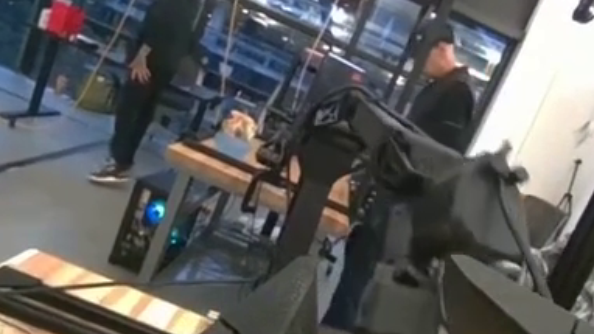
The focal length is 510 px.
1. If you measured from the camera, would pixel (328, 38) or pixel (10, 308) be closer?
pixel (10, 308)
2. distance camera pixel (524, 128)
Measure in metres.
4.55 m
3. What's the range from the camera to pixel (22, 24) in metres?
5.01 m
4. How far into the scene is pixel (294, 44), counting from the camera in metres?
4.72 m
